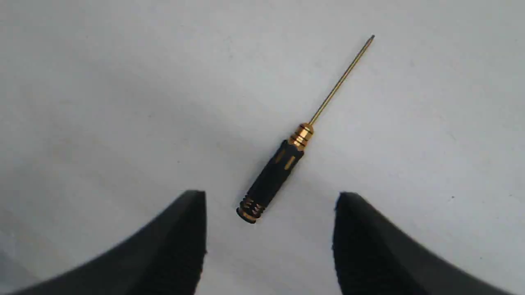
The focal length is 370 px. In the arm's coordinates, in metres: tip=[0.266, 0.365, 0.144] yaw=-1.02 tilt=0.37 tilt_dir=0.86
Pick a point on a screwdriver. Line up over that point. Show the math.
Screwdriver: at (275, 176)
Spot straight below the gripper: (289, 169)
Offset right in the picture ≈ -0.010 m
Offset up in the picture ≈ -0.005 m
Picture right, in the arm's axes = (cos(yaw), sin(yaw)) = (cos(-1.02), sin(-1.02)) = (0.523, -0.852)
Picture up, in the arm's axes = (-sin(yaw), cos(yaw)) = (0.852, 0.523)
Move = offset right × picture right + offset up × picture up = -0.010 × (0.523, -0.852) + (-0.005) × (0.852, 0.523) = (-0.009, 0.006) m
Goal = tip + move = (0.266, 0.365) + (-0.009, 0.006) = (0.257, 0.371) m
Distance to move = √((-0.009)² + 0.006²) = 0.011 m
Lined up before moving (within 0.02 m)? 0.011 < 0.02, so yes
